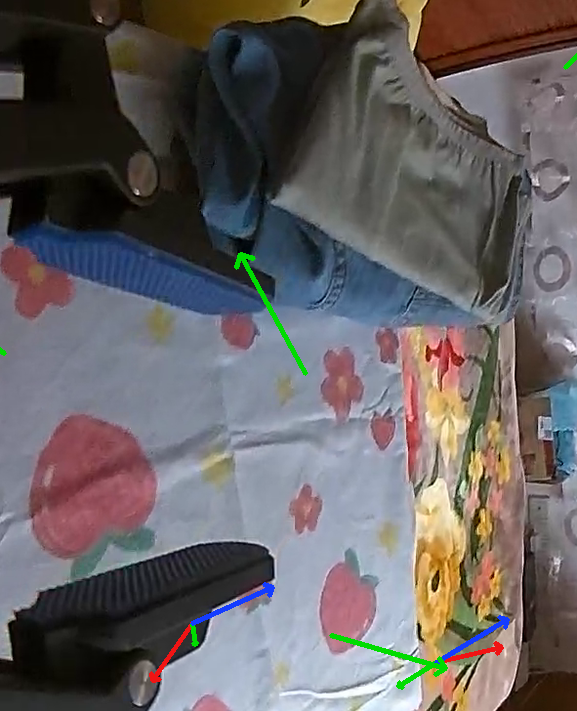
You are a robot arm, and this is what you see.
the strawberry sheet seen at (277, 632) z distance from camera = 38 centimetres.
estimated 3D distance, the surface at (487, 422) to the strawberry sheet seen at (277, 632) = 105 centimetres.
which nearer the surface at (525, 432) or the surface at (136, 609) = The surface at (136, 609).
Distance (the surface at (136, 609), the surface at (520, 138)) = 231 centimetres.
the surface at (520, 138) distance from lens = 204 centimetres.
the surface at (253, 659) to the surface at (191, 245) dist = 34 centimetres.
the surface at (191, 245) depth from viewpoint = 10 centimetres.
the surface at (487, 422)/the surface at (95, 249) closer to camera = The surface at (95, 249).
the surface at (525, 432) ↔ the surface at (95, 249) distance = 194 centimetres.
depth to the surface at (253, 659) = 36 centimetres.
